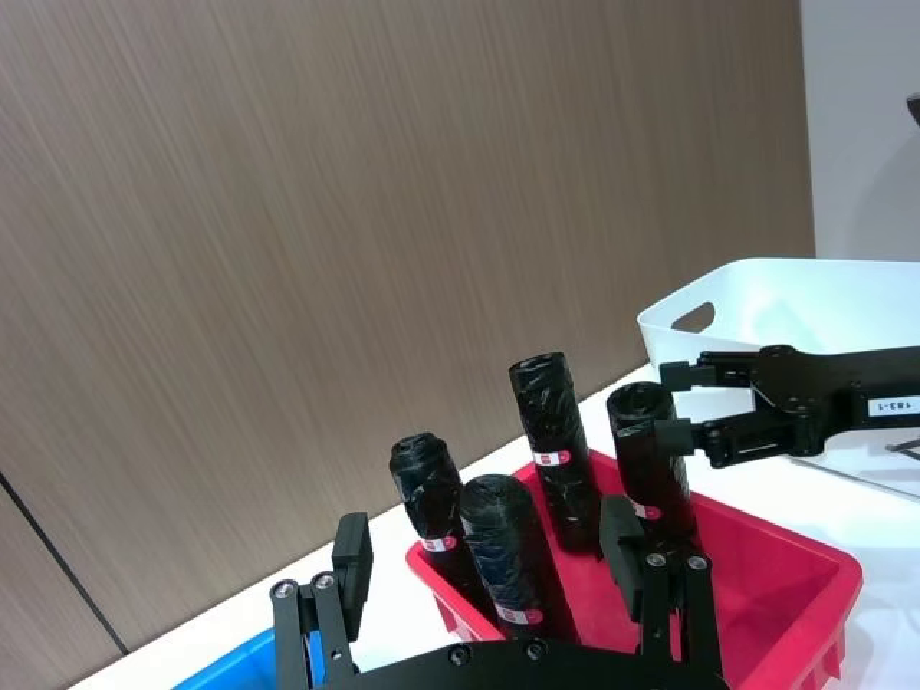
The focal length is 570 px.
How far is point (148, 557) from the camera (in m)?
0.513
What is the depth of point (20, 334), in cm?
44.0
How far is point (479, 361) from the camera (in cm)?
63.3
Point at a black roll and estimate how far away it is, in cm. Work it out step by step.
Pixel: (503, 528)
Opposite edges: (481, 575), (550, 551)
Span in pixels = sqrt((550 - 481)^2 + (575 - 551)^2) = 73 px
Physical span: about 4.0 cm
Depth = focal length * physical span / span in pixels = 570 * 4.0 / 73 = 31.2 cm
